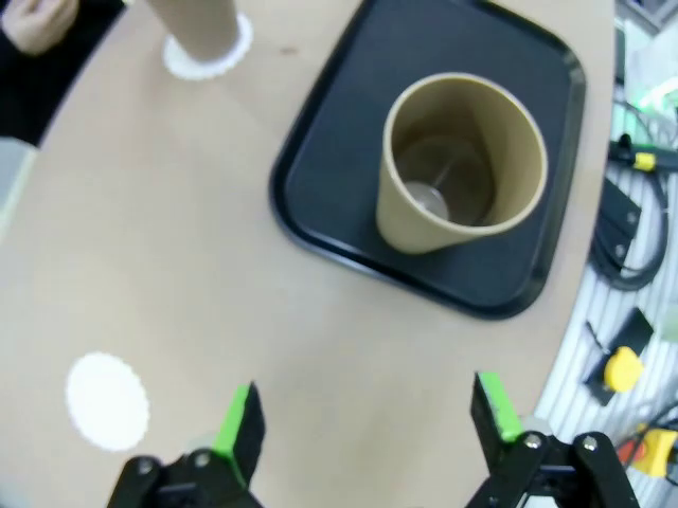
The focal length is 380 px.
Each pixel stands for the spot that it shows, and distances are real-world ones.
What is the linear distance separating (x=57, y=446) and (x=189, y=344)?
0.716 feet

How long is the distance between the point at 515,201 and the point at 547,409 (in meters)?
0.39

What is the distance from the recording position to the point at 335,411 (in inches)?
12.41

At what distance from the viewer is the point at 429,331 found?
12.72 inches

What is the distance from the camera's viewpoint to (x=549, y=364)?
318mm

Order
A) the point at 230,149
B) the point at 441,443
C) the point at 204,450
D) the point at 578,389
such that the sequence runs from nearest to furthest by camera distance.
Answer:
1. the point at 204,450
2. the point at 441,443
3. the point at 230,149
4. the point at 578,389

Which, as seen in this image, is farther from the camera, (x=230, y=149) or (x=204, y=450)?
(x=230, y=149)

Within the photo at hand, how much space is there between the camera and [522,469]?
7.9cm

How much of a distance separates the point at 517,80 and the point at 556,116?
0.185 ft

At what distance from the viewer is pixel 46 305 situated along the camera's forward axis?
0.32m

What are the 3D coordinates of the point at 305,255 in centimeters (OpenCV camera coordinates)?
(-3.0, -0.4, 32.9)

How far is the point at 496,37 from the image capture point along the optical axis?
35.5cm

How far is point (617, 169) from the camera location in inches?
19.51

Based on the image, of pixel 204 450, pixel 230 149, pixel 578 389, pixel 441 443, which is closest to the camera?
pixel 204 450

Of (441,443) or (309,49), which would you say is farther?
(309,49)

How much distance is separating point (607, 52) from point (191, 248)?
54.3cm

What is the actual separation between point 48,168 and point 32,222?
63 mm

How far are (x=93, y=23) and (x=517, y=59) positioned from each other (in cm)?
55.3

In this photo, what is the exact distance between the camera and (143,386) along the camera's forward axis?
314mm

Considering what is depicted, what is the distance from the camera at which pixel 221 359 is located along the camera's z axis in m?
0.32

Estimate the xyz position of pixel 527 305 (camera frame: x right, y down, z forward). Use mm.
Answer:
(162, 39, 309)

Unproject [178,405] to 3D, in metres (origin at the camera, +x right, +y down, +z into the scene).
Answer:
(-0.147, 0.133, 0.313)

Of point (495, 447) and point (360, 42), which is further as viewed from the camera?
point (360, 42)
